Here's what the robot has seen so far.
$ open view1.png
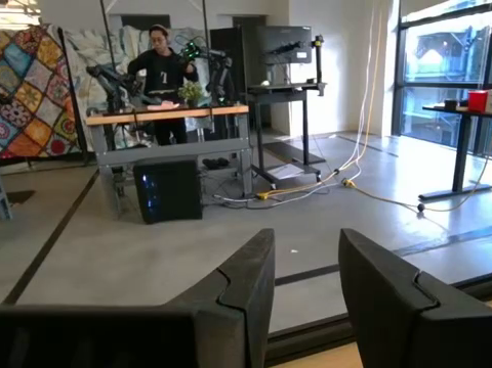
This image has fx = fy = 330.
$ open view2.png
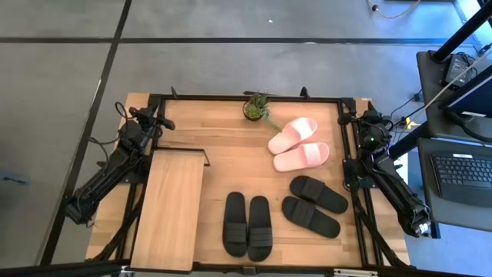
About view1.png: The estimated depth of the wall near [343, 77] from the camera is 15.7 feet.
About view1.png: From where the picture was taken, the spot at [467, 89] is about 11.8 feet away.
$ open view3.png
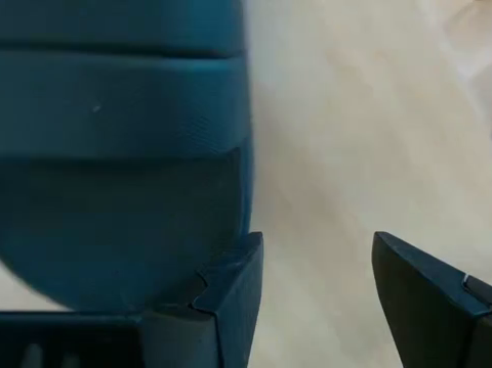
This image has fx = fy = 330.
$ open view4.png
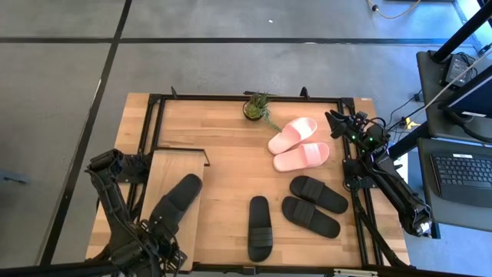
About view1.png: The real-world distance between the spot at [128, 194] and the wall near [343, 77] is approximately 11.3 feet.
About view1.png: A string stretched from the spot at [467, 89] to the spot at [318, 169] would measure 6.5 feet.
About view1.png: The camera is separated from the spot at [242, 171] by 10.3 feet.
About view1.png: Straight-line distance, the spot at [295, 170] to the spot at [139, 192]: 5.2 feet.
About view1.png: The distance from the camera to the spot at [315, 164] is 12.6 feet.
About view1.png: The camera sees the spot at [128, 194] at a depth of 10.1 feet.
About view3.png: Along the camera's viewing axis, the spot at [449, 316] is 0.2 feet out.
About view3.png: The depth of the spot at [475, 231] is 0.4 feet.
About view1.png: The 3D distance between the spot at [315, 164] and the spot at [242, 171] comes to 3.6 feet.
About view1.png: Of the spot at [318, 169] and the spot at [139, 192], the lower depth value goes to the spot at [139, 192].
